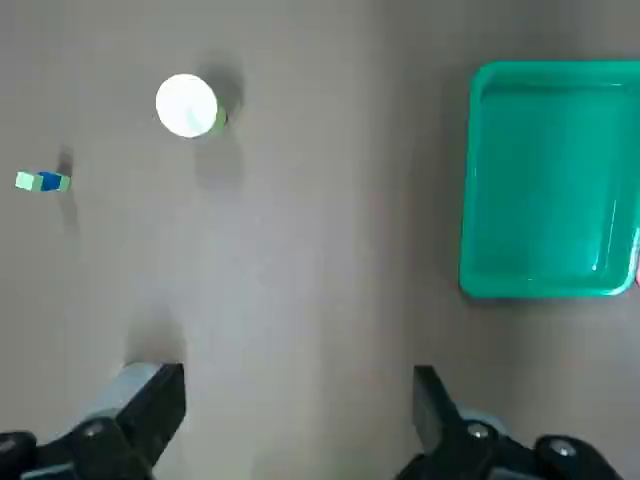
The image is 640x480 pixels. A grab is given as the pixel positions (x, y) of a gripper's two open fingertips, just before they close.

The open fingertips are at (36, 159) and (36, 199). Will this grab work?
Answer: Yes

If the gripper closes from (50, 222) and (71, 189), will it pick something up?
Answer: No

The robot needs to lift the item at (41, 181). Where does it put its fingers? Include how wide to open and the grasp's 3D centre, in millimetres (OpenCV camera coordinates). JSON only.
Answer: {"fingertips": [[35, 167], [49, 194]], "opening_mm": 40, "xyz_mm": [-388, -90, 535]}

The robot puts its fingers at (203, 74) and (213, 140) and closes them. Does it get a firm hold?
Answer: Yes

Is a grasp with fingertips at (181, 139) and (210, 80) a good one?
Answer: Yes

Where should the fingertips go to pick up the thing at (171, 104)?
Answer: [[181, 142], [207, 76]]

